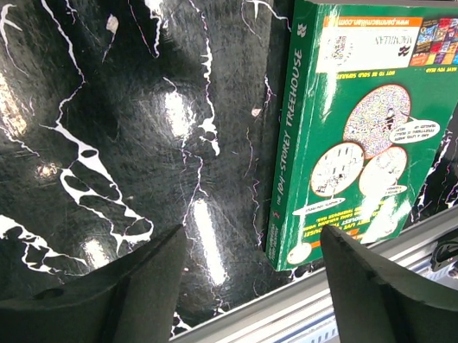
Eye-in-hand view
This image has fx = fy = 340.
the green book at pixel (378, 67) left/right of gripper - right
